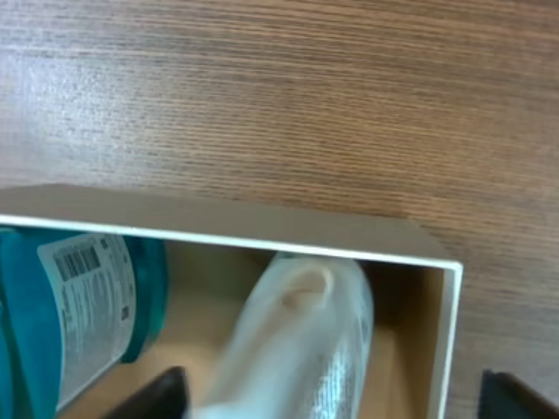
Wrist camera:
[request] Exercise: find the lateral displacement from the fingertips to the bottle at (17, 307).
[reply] left: 93 millimetres
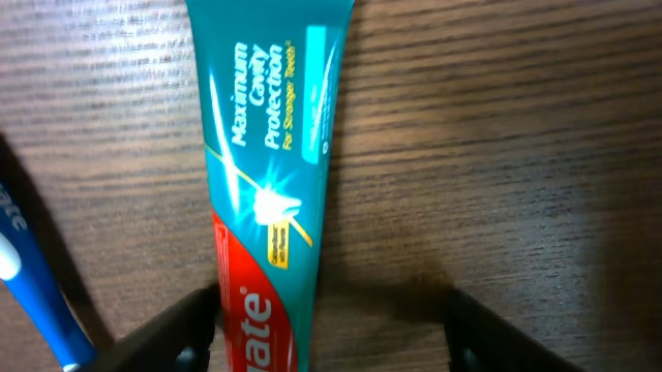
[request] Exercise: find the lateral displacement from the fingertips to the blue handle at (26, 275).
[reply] left: 79 millimetres
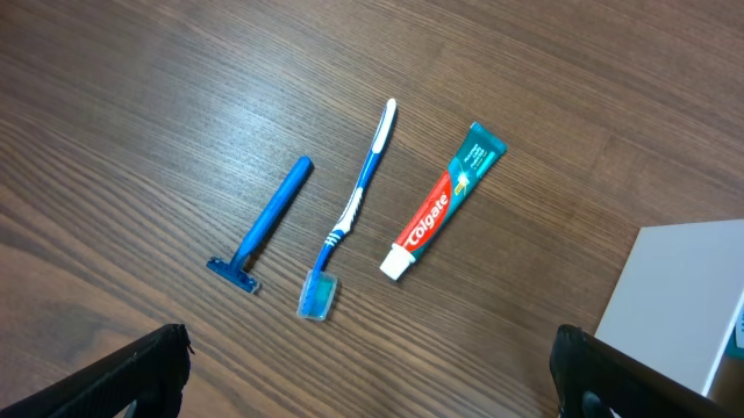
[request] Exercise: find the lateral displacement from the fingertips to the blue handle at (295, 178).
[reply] left: 59 millimetres
